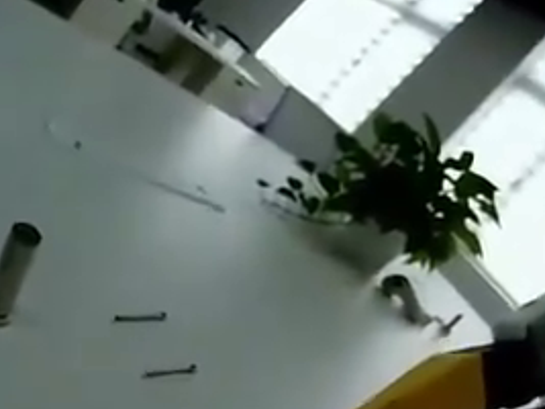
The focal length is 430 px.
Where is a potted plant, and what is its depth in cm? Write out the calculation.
Pixel: (388, 197)
Edges: (338, 136), (452, 255)
Span in pixels = sqrt((452 - 338)^2 + (255 - 136)^2) = 165 px
True span: about 37.9 cm
Depth = focal length * true span / span in pixels = 430 * 37.9 / 165 = 98.8 cm
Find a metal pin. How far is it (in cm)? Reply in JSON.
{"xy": [21, 240], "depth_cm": 18.2}
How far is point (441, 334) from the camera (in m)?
1.069
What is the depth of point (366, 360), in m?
0.586
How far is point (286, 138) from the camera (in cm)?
178.1
